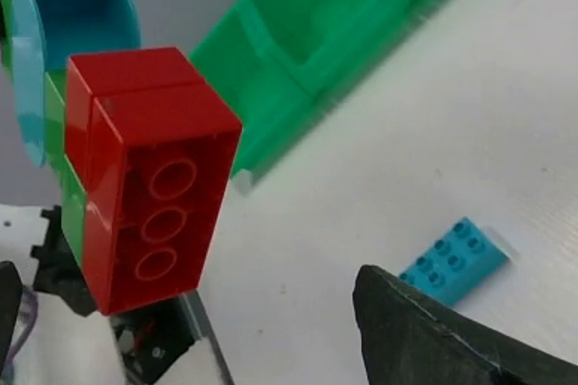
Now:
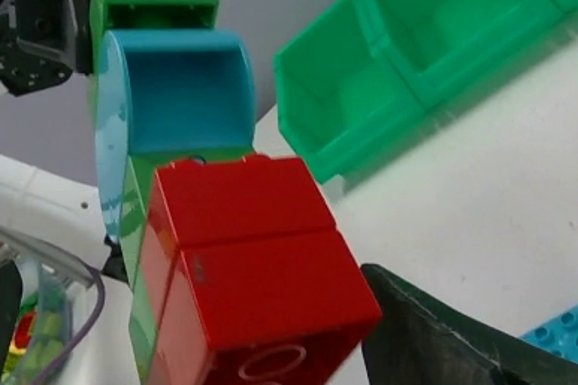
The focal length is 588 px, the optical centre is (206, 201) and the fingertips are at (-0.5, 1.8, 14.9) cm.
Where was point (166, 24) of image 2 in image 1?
out of view
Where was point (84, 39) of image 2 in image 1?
out of view
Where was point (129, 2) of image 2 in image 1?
out of view
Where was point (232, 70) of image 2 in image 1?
[119, 9]
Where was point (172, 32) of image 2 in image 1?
out of view
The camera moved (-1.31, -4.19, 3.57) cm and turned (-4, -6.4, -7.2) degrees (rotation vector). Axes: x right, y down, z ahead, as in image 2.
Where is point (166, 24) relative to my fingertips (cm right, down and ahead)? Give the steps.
In image 1: out of view, so can't triangulate
Estimated depth: about 15.4 cm
Right of the camera = (x - centre x) * depth / focal length = (166 - 206) * 15.4 / 588 = -1.0 cm
Down from the camera = (y - centre y) * depth / focal length = (24 - 201) * 15.4 / 588 = -4.6 cm
Offset = (right, down, depth) - fingertips = (-1.0, -4.6, 15.4) - (-0.5, 1.8, 14.9) = (-0.5, -6.4, 0.5) cm
Between the fingers? no
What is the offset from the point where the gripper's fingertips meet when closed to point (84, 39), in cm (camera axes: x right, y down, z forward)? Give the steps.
In image 1: out of view, so can't triangulate
Estimated depth: about 17.2 cm
Right of the camera = (x - centre x) * depth / focal length = (84 - 206) * 17.2 / 588 = -3.6 cm
Down from the camera = (y - centre y) * depth / focal length = (39 - 201) * 17.2 / 588 = -4.7 cm
Offset = (right, down, depth) - fingertips = (-3.6, -4.7, 17.2) - (-0.5, 1.8, 14.9) = (-3.1, -6.5, 2.3) cm
Between the fingers? no
